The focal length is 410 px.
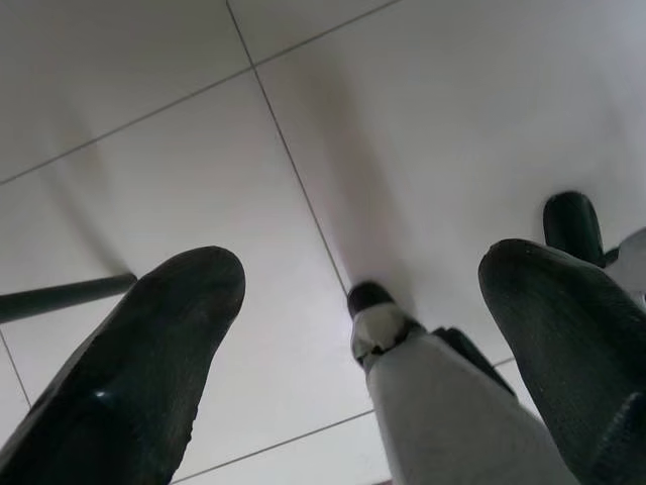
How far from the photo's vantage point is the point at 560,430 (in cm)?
7.3

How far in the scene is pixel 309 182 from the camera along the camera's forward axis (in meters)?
0.631

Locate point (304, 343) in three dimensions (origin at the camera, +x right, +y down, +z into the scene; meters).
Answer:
(-0.036, 0.154, 0.635)

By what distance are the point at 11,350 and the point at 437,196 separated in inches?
28.52

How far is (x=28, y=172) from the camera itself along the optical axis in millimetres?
657

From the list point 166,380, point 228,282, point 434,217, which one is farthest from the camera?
point 434,217

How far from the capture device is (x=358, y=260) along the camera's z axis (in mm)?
628

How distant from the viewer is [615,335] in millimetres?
61

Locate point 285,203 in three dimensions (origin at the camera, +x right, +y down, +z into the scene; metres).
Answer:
(-0.065, -0.061, 0.631)

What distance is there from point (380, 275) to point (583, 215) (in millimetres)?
310

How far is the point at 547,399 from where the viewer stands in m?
0.077

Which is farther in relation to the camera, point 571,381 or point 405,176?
point 405,176

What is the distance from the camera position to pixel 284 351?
63.8cm

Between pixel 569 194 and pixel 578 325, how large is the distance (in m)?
0.650

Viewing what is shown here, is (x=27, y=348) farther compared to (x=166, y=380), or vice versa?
(x=27, y=348)

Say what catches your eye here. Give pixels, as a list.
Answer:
- tiled floor [424, 122]

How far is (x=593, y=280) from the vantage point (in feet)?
0.229

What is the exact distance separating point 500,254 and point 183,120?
624mm
